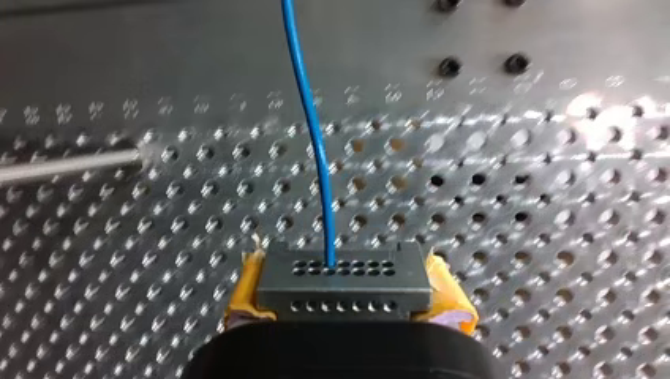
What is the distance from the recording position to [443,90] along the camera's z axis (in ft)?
0.751

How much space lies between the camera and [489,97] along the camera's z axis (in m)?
0.226

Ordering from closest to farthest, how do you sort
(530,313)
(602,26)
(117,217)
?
1. (602,26)
2. (530,313)
3. (117,217)

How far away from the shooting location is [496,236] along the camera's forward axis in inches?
9.41

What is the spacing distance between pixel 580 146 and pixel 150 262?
0.768ft

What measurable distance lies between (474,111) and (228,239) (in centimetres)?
14.5

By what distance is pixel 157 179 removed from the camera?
0.855ft

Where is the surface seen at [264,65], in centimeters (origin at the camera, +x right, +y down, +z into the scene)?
(-3.6, -6.9, 24.0)

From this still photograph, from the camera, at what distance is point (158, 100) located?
0.252 meters

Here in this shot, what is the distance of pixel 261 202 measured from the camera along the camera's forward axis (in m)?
0.254

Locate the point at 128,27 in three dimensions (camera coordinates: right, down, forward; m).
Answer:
(-0.107, -0.091, 0.247)

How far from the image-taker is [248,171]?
0.826 feet

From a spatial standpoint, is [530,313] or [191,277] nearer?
[530,313]

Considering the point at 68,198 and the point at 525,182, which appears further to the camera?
the point at 68,198

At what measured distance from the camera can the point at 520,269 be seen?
0.239 metres

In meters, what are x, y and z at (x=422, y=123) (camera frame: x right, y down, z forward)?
(0.042, -0.039, 0.233)

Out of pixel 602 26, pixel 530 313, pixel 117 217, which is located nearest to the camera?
pixel 602 26

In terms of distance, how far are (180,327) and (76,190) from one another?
0.098 m

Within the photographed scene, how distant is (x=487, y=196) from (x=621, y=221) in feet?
0.207

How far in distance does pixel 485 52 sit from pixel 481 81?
0.013 metres

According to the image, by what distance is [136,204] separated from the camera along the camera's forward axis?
0.265 metres

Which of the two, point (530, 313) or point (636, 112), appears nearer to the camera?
point (636, 112)

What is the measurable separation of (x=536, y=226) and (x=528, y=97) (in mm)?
63
